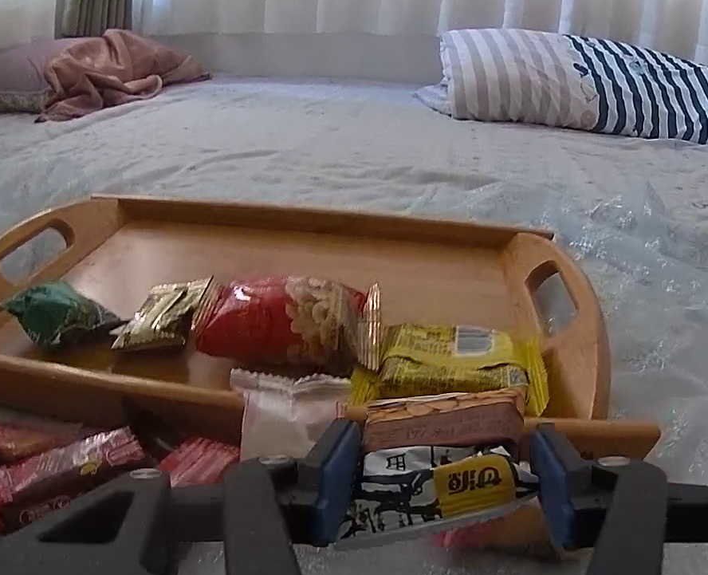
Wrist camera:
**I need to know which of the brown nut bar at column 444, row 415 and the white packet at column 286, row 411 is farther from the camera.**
white packet

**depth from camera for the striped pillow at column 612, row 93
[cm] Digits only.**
116.6

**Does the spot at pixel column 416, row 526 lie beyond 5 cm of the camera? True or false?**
True

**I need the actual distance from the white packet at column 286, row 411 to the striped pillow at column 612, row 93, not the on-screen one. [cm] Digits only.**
121.3

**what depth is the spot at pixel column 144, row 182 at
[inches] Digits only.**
23.7

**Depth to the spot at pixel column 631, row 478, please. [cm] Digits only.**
8.5

